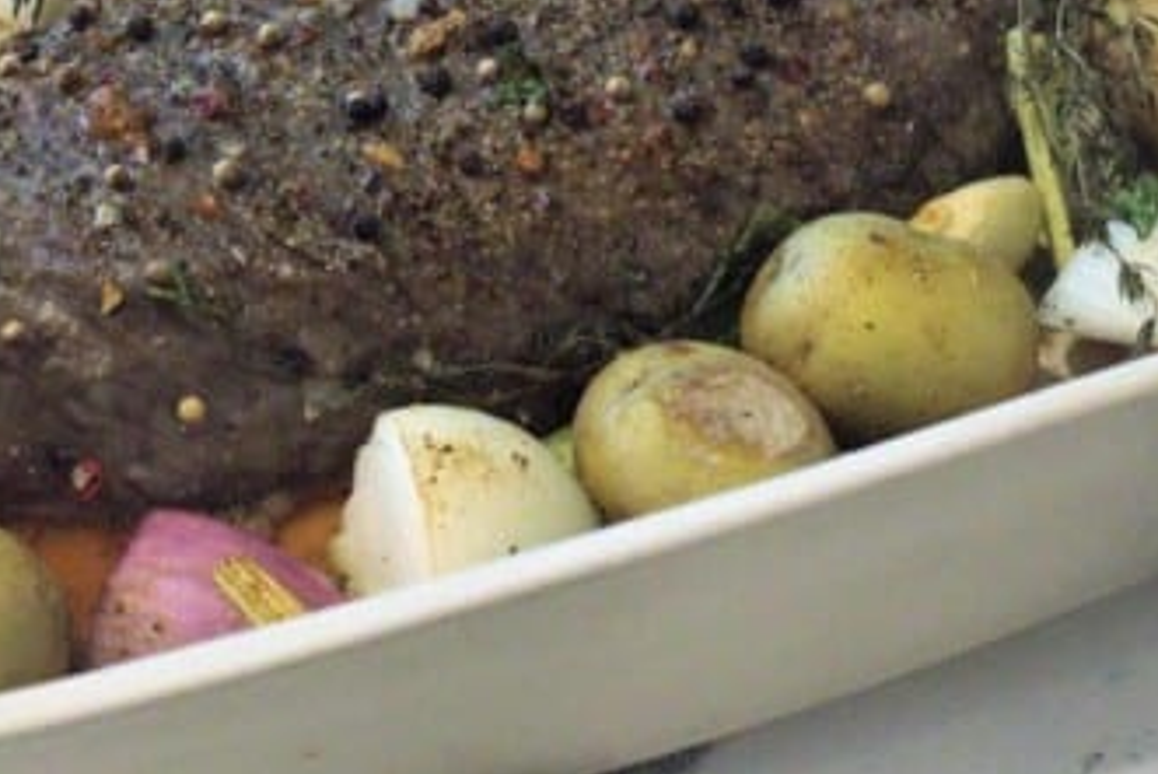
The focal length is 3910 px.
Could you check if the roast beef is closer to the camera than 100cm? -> yes
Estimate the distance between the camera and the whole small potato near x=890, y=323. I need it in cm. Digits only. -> 62.6
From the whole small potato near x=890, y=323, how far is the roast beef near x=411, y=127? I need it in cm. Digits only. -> 8.8
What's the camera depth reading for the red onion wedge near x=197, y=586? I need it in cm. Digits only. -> 62.2
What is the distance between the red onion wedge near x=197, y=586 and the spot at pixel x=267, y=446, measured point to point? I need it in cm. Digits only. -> 3.1
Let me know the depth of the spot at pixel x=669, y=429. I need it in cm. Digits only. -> 61.1
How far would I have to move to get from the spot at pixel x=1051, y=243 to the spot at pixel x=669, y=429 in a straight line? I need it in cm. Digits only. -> 9.7
